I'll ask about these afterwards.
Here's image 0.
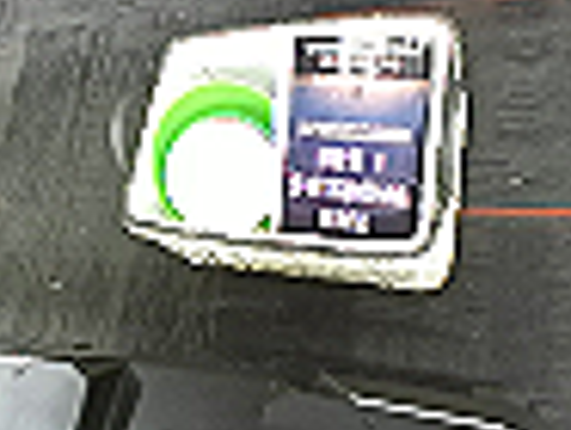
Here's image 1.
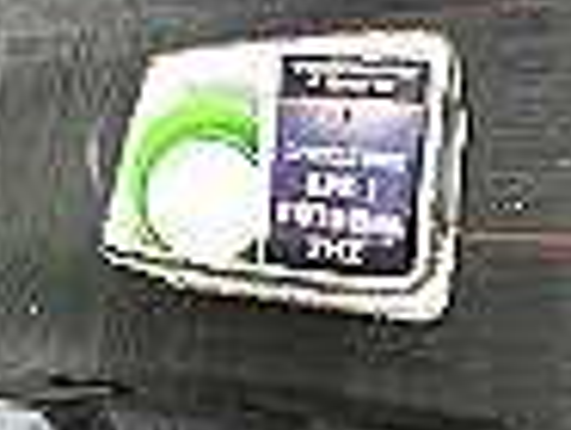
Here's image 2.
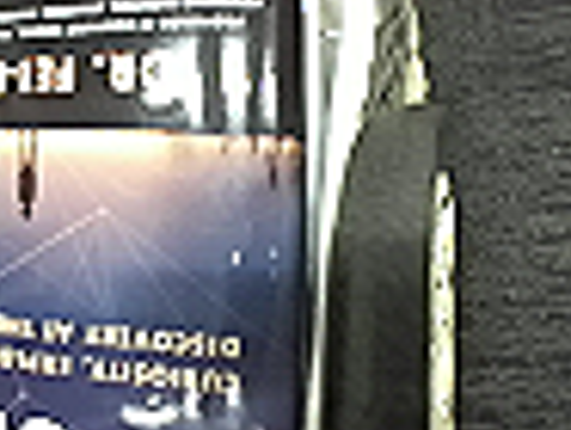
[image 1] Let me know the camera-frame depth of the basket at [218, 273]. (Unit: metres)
It's roughly 0.604 m from the lens.
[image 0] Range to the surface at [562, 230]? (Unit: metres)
Its depth is about 0.686 m.
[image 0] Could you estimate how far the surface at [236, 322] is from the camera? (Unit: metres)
The camera is 0.784 m from the surface at [236, 322].
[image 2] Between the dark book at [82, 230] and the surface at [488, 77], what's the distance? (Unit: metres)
~0.275 m
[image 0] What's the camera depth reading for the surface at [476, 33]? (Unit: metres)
Estimated at 0.796 m.
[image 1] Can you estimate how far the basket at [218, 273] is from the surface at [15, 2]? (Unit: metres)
0.861 m or so.
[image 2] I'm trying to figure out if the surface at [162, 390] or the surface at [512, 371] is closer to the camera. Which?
The surface at [162, 390] is closer to the camera.
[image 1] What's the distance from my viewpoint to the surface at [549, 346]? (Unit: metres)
Approximately 0.624 m.
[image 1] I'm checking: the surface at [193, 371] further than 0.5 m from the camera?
Yes.
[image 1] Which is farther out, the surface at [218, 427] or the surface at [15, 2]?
I'd go with the surface at [15, 2].
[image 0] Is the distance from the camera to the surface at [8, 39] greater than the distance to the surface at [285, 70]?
Yes.
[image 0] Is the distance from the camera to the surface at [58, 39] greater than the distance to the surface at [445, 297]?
Yes.
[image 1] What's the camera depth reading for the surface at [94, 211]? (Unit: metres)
I'd estimate 0.876 m.
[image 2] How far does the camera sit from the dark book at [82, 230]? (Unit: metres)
That's 0.141 m.
